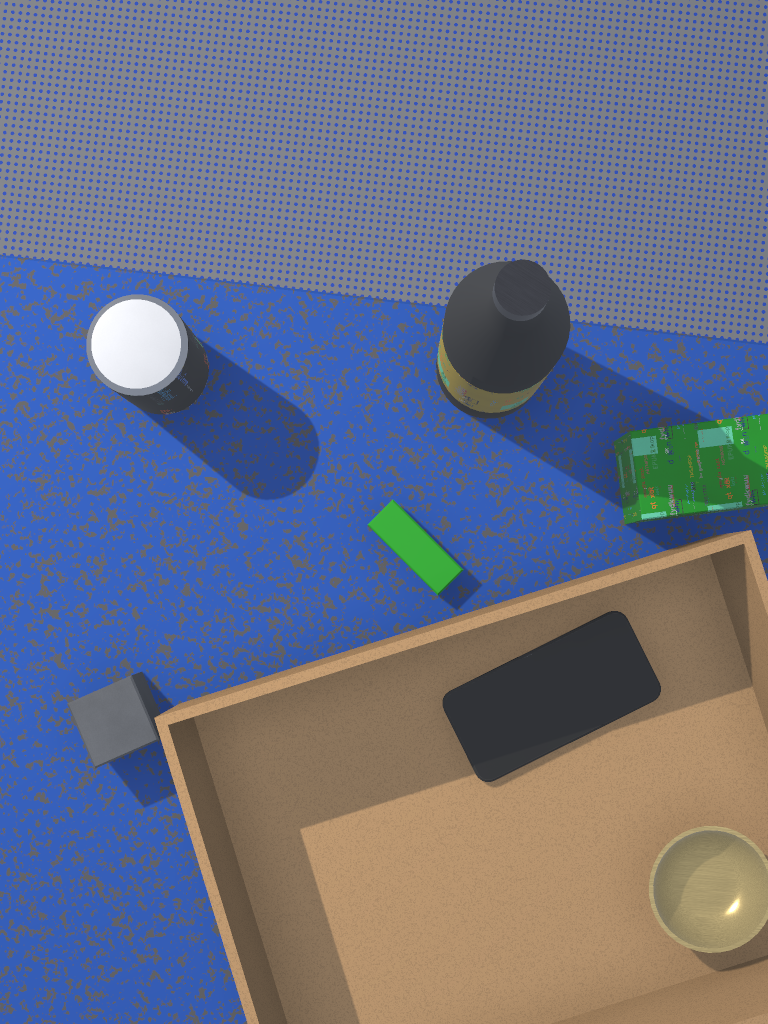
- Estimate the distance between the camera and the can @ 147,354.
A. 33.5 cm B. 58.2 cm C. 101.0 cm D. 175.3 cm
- C
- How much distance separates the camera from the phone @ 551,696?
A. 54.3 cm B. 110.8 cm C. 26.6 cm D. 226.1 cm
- B
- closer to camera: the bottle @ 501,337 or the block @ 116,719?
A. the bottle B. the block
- A
